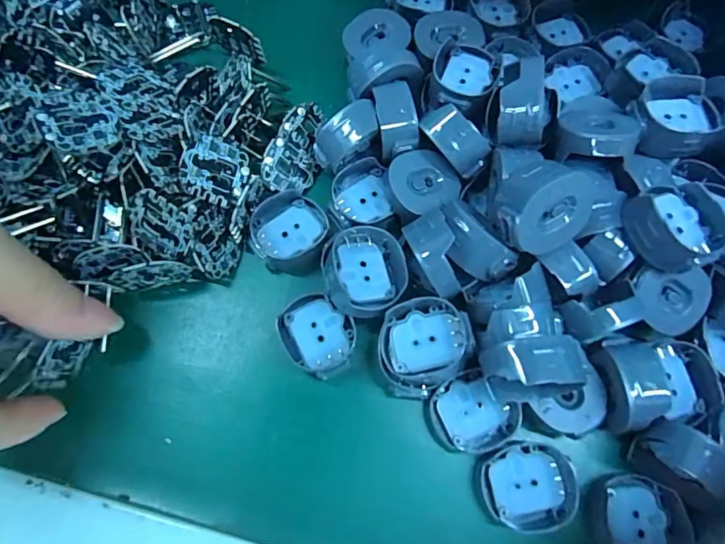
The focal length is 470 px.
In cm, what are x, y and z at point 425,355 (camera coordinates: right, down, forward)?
(2.0, 2.6, 14.7)

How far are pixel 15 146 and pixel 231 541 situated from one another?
0.480 ft

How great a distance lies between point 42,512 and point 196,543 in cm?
4.9

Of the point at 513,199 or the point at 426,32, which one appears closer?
the point at 513,199

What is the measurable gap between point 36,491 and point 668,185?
0.228 meters

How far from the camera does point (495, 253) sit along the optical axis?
0.481 feet

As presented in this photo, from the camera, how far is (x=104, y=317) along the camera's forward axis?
0.472 feet

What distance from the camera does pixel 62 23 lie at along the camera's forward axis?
0.183m

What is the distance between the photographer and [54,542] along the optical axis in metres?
0.144

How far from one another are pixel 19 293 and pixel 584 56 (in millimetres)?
218

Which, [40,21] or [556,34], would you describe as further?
[556,34]

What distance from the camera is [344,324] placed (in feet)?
0.530

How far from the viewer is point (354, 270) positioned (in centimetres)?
15.5

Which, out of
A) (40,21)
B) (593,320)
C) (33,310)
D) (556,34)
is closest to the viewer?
(33,310)

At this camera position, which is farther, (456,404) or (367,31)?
(367,31)

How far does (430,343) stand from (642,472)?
81 millimetres

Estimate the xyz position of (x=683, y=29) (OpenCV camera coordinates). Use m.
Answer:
(0.140, -0.106, 0.203)

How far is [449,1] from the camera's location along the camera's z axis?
0.673ft

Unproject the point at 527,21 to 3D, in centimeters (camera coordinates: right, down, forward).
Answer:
(7.0, -10.7, 19.8)

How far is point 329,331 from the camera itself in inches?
6.27

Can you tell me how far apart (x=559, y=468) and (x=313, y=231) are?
11.4 centimetres

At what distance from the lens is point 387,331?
6.07 inches

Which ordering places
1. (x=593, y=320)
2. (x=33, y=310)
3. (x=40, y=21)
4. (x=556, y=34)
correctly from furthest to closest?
1. (x=556, y=34)
2. (x=40, y=21)
3. (x=593, y=320)
4. (x=33, y=310)
